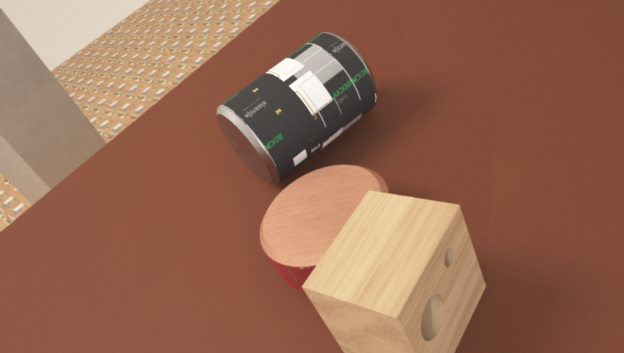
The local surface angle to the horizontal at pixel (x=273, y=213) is 0°.
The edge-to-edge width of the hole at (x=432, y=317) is 2.1 centimetres.
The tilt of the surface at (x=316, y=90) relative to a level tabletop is 58°.
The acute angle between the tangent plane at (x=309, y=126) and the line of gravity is 5°.
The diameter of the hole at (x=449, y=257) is 0.9 centimetres.
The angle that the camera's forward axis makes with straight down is 55°.
